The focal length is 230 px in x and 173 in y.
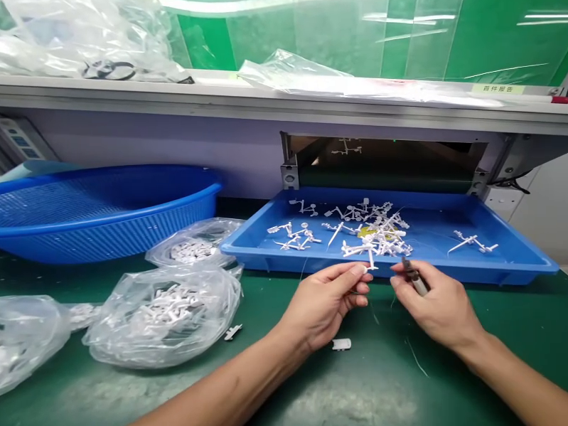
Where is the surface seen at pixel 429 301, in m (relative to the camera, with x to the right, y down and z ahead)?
(0.160, 0.136, 0.230)

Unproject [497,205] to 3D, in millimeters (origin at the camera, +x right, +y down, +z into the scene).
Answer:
(570, -22, 476)

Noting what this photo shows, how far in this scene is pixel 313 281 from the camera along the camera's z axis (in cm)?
30.1

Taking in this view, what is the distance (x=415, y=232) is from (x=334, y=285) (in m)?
0.37

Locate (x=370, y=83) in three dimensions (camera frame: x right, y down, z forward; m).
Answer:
(0.161, -0.339, 0.395)

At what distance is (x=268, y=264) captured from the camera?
1.420 feet

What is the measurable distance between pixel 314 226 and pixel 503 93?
0.58 metres

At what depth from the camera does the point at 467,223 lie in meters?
0.51

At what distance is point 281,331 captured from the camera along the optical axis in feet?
0.84

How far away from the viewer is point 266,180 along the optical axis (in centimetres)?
69.8

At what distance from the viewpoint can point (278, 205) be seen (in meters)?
0.62

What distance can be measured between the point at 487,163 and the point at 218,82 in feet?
2.28

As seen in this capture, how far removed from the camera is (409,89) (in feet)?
1.19

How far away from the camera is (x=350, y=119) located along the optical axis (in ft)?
1.30

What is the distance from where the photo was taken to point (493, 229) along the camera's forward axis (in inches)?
16.77
